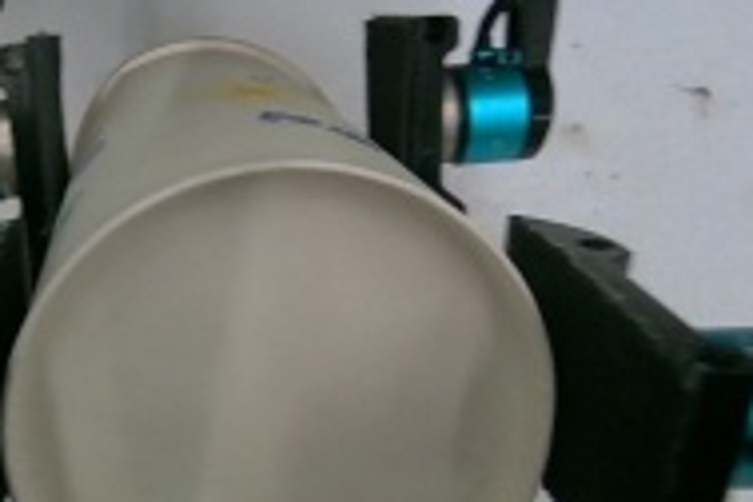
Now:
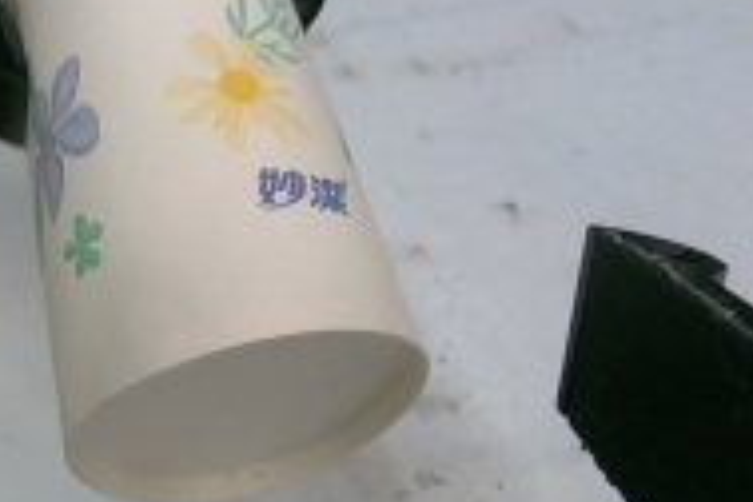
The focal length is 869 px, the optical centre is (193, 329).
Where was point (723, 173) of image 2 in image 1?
out of view
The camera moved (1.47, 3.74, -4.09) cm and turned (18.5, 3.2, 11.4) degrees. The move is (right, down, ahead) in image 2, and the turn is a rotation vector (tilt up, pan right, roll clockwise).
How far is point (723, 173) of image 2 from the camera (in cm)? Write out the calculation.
Match in image 1: out of view, so can't triangulate
Depth ≈ 36.7 cm
